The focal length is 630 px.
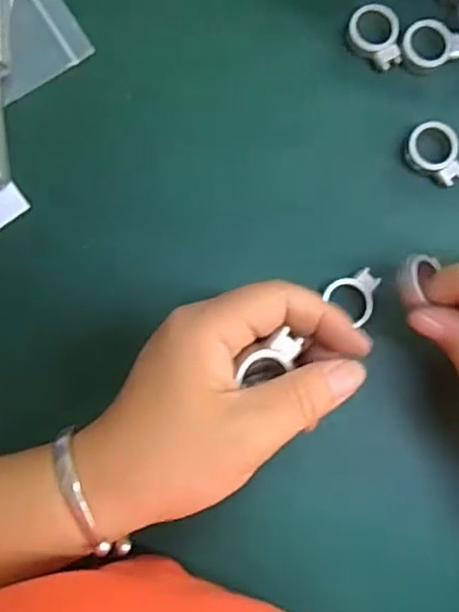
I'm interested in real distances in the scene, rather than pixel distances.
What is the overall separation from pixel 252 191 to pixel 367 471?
0.516 feet

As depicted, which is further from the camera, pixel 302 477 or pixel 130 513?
pixel 302 477

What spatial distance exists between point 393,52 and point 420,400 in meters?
0.182

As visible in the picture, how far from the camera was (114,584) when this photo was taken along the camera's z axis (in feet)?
0.785

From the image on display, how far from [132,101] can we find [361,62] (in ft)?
0.404

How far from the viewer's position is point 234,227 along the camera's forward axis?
0.337 metres

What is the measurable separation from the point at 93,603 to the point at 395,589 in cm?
17.2

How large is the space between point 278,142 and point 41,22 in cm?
13.8

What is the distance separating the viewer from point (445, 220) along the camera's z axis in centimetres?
33.5

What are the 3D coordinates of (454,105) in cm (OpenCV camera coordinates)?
(11.9, -10.7, 33.8)

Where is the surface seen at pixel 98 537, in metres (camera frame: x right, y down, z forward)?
(-0.047, 0.083, 0.229)

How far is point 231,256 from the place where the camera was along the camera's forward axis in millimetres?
337

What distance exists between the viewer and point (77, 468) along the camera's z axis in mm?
228

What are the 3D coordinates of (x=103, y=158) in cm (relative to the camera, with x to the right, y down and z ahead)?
(-6.6, -7.7, 32.5)

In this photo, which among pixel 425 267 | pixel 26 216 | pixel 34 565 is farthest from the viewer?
pixel 26 216

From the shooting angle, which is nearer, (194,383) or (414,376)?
(194,383)

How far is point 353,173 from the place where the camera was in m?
0.339

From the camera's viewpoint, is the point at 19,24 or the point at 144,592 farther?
the point at 19,24

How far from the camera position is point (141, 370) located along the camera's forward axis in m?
0.239

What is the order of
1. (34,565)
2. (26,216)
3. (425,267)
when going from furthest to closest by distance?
1. (26,216)
2. (425,267)
3. (34,565)

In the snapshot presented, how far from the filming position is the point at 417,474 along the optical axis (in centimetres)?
33.2

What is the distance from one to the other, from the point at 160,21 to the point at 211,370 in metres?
0.204

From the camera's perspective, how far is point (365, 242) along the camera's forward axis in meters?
0.340
